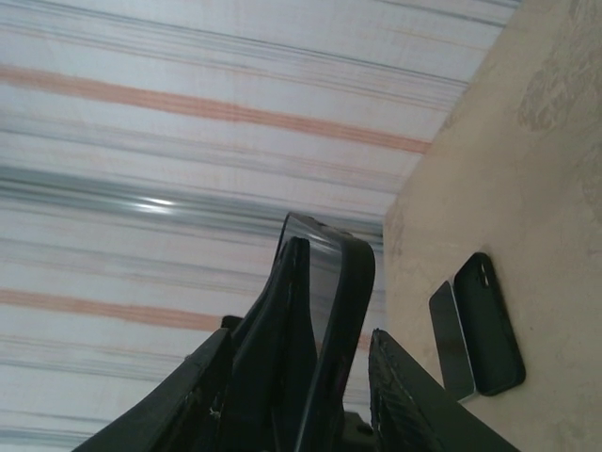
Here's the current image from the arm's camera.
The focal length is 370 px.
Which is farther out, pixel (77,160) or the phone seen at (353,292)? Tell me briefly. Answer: Looks like pixel (77,160).
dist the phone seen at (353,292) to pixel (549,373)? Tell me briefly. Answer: Just about 12.2 in.
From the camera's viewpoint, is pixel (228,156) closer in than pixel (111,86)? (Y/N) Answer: N
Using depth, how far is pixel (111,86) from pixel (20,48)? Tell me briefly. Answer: Around 5.2 in, point to point.
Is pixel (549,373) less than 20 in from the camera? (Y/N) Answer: Y
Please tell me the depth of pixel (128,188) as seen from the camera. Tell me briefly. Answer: Pixel (128,188) sits about 33.2 in away.
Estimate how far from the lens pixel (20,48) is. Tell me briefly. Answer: I'd say 22.2 in.
